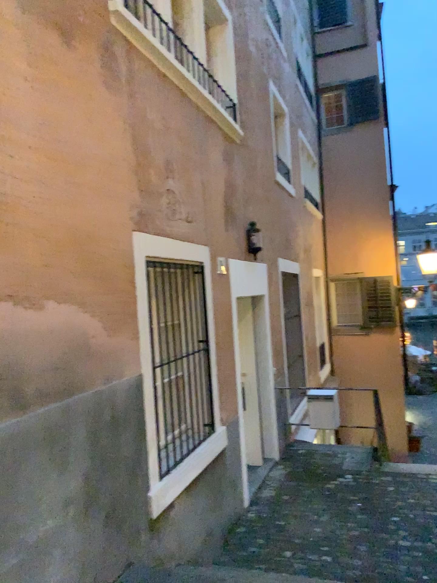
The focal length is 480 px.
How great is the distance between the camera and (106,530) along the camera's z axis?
2.45m

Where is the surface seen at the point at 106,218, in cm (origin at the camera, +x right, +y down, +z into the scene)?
(-61, -36, 265)

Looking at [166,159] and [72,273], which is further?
[166,159]

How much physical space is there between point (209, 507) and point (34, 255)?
2.59 meters

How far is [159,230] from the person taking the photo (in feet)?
10.8

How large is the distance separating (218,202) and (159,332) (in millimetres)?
1561

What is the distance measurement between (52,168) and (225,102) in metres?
2.98

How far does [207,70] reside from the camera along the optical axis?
486cm

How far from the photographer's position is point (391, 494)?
15.7 feet

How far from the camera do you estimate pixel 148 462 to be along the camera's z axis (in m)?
2.89

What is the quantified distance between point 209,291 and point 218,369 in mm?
697

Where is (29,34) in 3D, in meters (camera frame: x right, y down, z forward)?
(-0.83, -1.11, 2.15)

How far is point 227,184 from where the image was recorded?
4766 millimetres

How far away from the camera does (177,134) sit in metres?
3.66

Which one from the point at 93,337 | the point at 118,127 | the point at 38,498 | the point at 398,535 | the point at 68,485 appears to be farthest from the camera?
the point at 398,535

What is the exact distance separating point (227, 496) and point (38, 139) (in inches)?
131

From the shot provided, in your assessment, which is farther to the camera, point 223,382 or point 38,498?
point 223,382

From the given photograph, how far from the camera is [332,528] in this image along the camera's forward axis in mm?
4133

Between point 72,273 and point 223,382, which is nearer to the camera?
point 72,273

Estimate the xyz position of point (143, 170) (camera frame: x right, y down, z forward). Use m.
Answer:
(-0.48, -0.73, 3.10)

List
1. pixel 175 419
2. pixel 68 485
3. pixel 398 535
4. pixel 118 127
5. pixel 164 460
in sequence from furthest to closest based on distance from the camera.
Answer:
pixel 398 535 > pixel 175 419 > pixel 164 460 > pixel 118 127 > pixel 68 485

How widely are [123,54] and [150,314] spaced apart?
1.61 meters

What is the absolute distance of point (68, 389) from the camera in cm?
224
